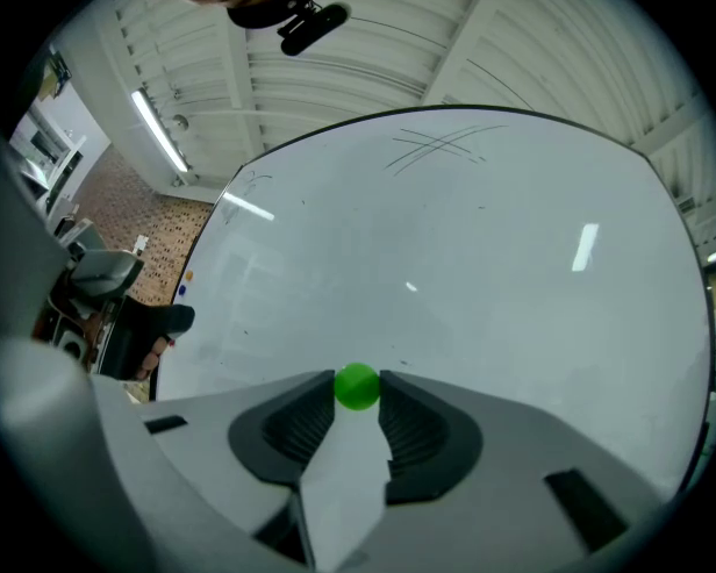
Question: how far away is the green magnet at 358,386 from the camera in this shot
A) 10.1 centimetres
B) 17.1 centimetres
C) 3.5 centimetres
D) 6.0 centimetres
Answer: A

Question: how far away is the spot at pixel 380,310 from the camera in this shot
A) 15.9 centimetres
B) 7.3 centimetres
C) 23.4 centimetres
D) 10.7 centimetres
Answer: A

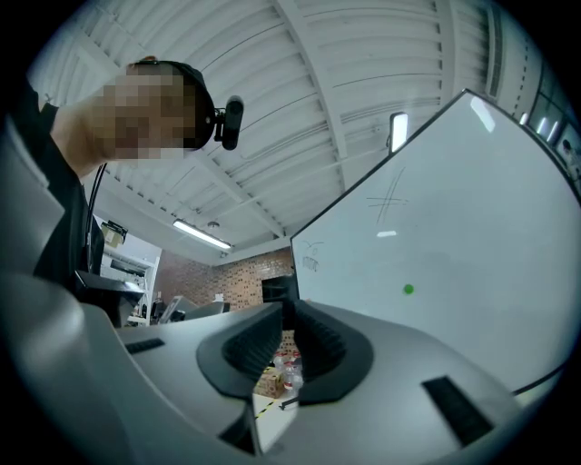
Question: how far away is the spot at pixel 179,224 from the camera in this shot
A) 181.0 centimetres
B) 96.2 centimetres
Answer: A

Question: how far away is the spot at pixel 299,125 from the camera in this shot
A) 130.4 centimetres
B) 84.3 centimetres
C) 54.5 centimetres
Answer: A

